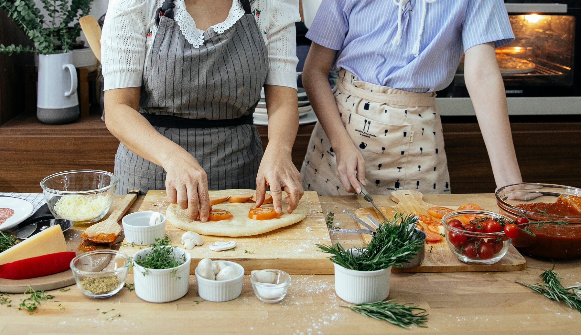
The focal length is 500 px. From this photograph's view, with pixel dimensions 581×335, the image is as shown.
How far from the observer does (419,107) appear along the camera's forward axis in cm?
159

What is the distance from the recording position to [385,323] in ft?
2.81

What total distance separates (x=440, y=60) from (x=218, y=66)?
68 centimetres

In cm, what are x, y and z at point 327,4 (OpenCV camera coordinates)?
(12, -53, 162)

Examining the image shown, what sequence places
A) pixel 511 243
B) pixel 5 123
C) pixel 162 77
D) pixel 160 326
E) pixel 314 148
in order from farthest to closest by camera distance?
pixel 5 123 > pixel 314 148 > pixel 162 77 > pixel 511 243 > pixel 160 326

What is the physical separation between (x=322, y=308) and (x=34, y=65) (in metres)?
2.12

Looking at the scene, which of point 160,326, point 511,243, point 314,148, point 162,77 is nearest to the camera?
point 160,326

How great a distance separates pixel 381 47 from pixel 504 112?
0.41m

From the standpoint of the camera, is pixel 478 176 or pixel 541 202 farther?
pixel 478 176

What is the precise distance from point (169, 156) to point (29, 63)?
1.83 m

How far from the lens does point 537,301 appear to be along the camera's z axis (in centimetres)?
93

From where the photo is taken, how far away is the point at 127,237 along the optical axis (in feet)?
3.45

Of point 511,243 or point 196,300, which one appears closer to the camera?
point 196,300

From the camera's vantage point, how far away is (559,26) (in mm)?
2322

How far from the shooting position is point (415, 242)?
0.95 m

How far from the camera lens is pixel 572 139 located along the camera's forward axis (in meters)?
2.40

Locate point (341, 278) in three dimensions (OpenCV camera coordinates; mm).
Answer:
(94, 203, 910)

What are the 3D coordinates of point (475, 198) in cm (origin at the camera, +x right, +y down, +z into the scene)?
(55, 9, 147)

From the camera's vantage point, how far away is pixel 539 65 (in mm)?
2373

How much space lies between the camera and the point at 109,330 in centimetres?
82

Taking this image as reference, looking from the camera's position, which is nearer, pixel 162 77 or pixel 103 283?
pixel 103 283

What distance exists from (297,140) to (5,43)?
139cm

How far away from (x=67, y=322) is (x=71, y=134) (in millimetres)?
1563
